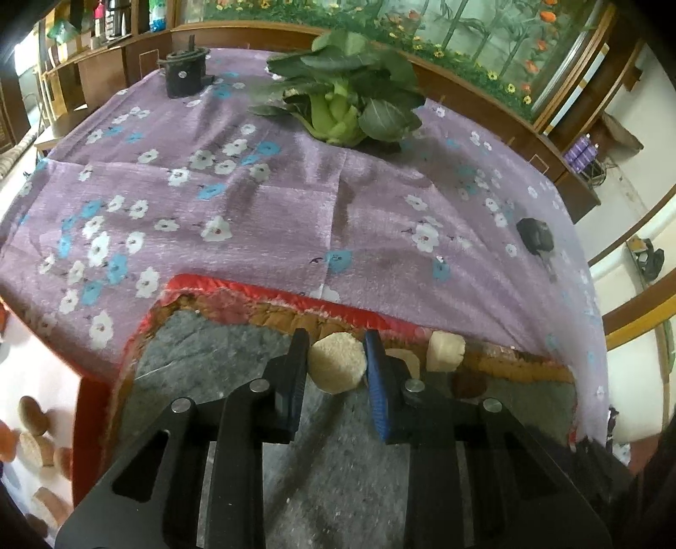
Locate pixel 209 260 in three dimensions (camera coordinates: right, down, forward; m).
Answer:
(-0.079, -0.010, 0.151)

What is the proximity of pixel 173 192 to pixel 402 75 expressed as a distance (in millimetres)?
222

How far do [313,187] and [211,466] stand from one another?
20.5 cm

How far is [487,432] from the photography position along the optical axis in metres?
0.054

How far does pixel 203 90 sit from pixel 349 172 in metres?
0.250

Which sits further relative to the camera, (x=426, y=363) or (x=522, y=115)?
(x=522, y=115)

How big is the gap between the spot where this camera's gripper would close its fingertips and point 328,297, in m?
0.033

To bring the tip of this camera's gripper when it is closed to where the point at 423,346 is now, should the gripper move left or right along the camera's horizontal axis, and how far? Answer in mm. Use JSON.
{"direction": "right", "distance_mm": 56}

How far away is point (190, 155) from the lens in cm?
19.3

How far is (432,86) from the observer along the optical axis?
822 millimetres

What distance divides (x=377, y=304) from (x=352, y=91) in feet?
0.605

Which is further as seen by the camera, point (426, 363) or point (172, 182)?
point (172, 182)

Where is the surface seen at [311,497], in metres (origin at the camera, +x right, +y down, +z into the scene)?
(-0.013, 0.119, 0.102)

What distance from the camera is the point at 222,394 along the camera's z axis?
0.117 meters

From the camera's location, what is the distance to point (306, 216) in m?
0.187

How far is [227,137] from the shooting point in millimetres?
214

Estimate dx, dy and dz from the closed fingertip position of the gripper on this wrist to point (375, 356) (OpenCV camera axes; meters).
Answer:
(0.016, -0.003, -0.033)

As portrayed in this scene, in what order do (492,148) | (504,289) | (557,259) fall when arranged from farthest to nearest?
(492,148) > (557,259) > (504,289)

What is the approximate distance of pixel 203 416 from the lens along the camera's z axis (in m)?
0.067

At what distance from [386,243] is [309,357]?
0.367 ft

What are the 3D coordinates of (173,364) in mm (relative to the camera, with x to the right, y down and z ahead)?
(-87, 48, 114)

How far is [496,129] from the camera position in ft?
3.010

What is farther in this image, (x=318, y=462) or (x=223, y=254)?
(x=223, y=254)

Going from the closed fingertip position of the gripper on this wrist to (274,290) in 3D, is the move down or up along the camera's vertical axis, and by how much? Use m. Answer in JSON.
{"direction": "up", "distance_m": 0.026}

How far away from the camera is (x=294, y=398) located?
2.98 inches

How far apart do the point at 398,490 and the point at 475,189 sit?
0.323m

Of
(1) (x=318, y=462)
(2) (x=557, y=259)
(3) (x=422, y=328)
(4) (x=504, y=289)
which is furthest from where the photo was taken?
(2) (x=557, y=259)
